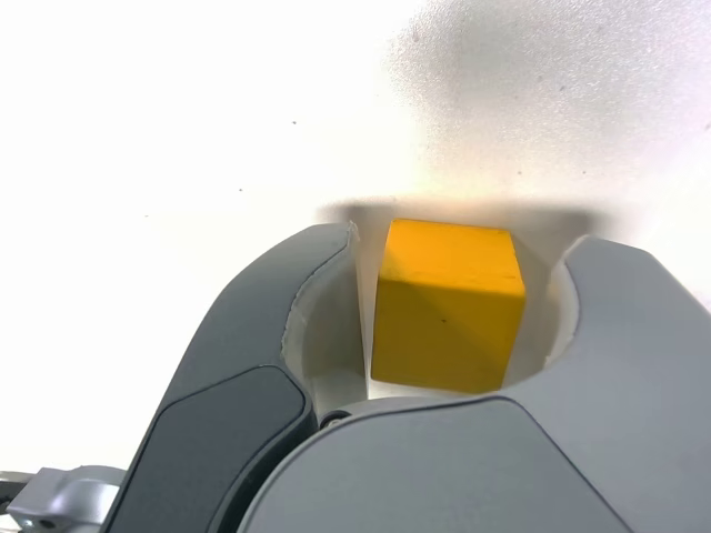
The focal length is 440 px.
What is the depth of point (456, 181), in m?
0.144
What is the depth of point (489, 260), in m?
0.131
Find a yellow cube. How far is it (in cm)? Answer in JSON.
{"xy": [450, 300], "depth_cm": 12.2}
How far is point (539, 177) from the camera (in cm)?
13.8
